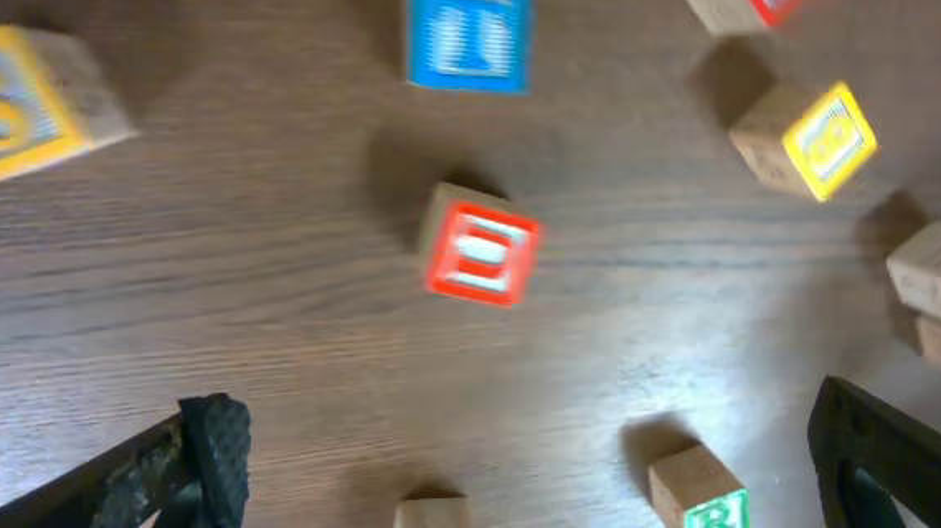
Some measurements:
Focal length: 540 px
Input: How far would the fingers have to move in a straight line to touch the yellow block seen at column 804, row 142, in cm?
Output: 15.1 cm
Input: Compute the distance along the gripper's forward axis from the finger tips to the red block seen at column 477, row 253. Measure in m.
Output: 0.076 m
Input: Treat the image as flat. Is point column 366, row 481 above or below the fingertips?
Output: Below
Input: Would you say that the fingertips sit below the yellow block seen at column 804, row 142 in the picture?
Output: Yes
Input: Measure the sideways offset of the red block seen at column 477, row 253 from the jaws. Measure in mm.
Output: Left 10 mm
